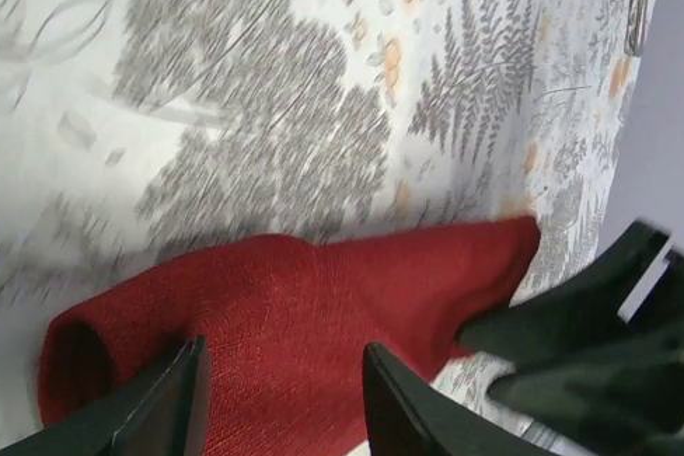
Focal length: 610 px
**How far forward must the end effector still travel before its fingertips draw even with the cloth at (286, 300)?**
2.4 centimeters.

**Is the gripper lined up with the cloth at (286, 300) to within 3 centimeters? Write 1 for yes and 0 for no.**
1

